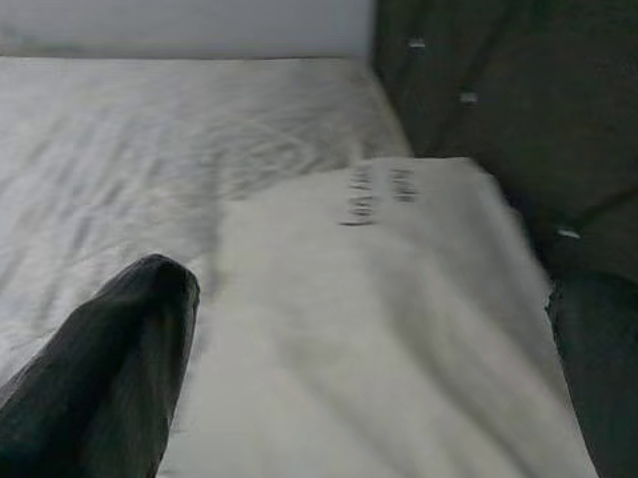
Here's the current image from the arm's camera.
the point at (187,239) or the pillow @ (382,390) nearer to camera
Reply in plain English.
The pillow @ (382,390).
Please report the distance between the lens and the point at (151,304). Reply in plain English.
Around 7.9cm.
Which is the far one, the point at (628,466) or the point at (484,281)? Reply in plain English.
The point at (484,281) is the farther one.
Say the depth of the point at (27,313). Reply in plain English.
It's 60.9cm away.
